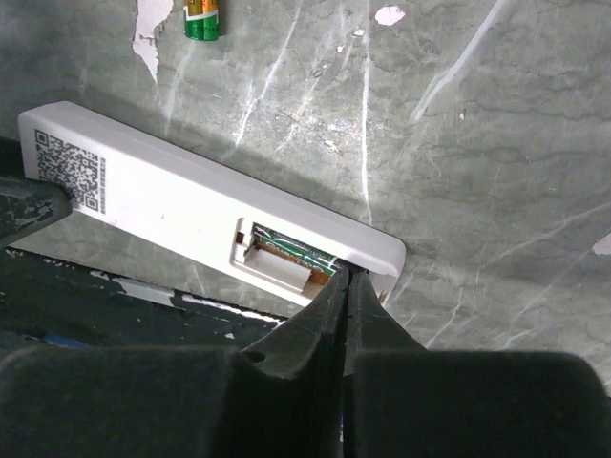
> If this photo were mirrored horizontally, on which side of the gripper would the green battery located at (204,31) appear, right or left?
Right.
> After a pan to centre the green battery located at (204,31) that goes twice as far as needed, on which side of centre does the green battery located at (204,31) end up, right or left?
Right.
